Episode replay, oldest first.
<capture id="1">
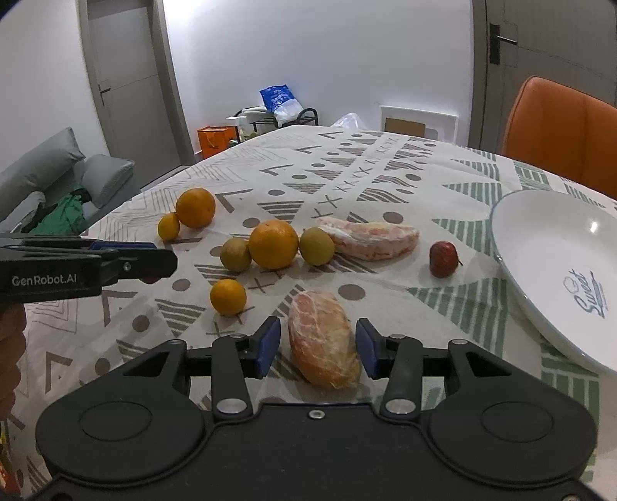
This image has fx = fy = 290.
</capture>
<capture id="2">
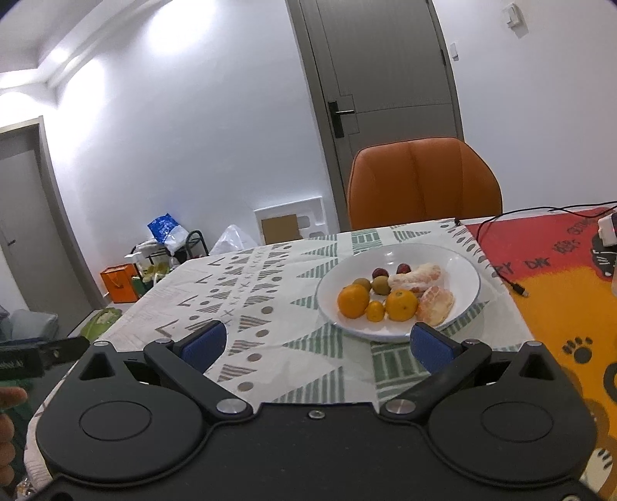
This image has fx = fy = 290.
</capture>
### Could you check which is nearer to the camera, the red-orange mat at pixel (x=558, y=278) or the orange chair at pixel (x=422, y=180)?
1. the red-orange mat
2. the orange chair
1

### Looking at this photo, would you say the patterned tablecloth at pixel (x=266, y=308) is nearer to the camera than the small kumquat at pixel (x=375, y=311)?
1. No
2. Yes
1

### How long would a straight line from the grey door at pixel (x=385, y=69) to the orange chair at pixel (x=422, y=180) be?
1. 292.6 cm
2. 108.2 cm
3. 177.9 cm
2

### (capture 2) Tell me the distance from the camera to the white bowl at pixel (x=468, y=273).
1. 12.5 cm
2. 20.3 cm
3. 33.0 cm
3

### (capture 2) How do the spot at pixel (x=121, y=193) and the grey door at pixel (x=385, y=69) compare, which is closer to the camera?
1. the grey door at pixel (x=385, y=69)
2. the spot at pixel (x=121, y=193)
1

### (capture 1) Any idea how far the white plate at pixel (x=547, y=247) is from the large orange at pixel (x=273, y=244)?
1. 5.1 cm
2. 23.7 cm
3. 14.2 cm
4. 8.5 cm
2

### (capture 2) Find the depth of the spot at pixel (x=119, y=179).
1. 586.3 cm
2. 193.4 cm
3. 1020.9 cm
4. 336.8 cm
2

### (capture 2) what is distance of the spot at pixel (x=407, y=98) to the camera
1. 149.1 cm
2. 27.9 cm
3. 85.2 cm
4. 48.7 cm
1

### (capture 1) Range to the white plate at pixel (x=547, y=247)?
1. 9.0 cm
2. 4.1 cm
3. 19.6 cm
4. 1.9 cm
3

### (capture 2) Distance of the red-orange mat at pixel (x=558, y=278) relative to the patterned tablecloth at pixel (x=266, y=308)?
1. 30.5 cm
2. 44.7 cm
2

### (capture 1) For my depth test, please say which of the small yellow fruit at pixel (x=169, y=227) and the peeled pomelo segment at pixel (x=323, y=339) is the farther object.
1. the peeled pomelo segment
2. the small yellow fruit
2

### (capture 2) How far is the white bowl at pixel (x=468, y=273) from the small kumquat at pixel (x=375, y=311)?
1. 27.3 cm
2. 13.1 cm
2

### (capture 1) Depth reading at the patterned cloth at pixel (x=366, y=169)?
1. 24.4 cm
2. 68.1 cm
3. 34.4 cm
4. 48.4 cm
3

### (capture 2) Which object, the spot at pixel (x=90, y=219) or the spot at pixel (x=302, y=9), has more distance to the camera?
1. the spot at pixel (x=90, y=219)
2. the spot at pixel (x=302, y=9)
1

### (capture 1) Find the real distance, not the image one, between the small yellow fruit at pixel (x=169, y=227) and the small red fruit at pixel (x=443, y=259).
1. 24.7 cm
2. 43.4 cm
1

